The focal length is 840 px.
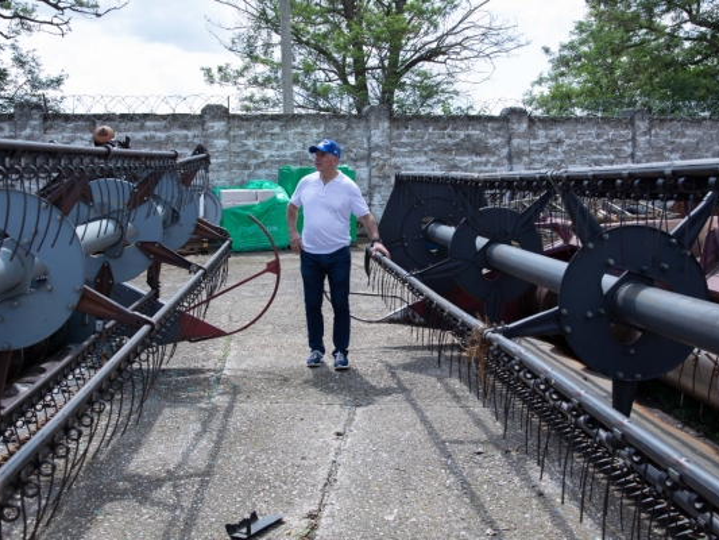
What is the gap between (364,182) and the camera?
15.9m

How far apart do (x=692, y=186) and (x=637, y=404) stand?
297 centimetres

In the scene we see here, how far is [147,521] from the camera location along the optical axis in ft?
11.9

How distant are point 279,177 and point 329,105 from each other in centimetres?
996

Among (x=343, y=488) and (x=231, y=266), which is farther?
(x=231, y=266)

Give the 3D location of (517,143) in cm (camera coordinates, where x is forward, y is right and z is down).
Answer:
(1644, 311, -249)

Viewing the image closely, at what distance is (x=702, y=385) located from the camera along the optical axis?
184 inches

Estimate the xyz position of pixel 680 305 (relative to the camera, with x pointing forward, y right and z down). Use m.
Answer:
(3.15, 1.22, 0.14)

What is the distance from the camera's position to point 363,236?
1571cm

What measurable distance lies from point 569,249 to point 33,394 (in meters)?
4.03

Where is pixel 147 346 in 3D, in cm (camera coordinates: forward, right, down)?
(409, -103, 37)

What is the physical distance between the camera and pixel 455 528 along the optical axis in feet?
11.5

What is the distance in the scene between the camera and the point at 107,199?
5181 mm

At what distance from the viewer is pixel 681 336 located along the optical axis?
10.2 ft

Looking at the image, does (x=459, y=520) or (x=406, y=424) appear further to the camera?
(x=406, y=424)

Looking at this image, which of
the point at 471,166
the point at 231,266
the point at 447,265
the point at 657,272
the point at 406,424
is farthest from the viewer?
the point at 471,166

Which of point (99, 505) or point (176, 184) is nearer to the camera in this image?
point (99, 505)

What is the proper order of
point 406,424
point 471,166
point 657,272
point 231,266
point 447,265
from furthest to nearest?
point 471,166, point 231,266, point 447,265, point 406,424, point 657,272

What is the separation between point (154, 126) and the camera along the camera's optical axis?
15.2 meters

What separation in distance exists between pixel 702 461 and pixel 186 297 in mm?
3257

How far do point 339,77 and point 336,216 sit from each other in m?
19.5

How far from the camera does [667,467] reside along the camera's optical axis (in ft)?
7.92

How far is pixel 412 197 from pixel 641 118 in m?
11.2
